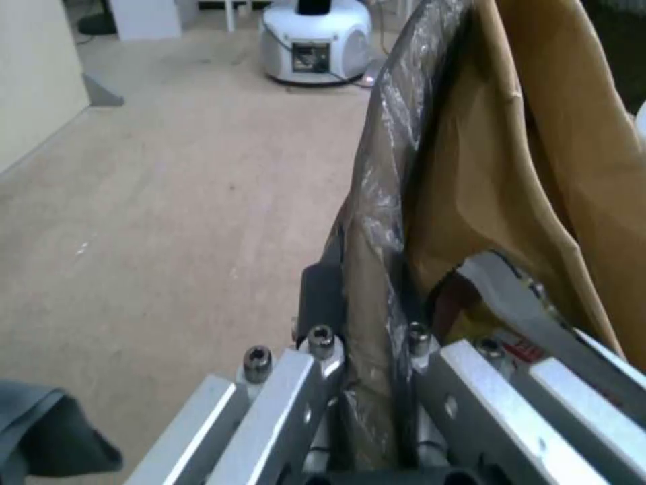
Between the point at (306, 226) and the point at (237, 78), the one that lies farther from the camera is the point at (237, 78).
The camera sees the point at (33, 115) at a depth of 112.5 centimetres.
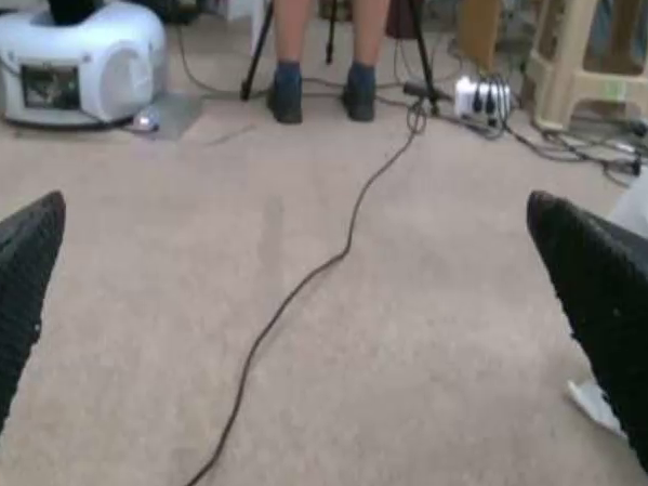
Between the point at (77, 175) and the point at (97, 467), the one that lies farther from the camera is the point at (77, 175).
The camera sees the point at (389, 107) at a depth of 192.4 centimetres.
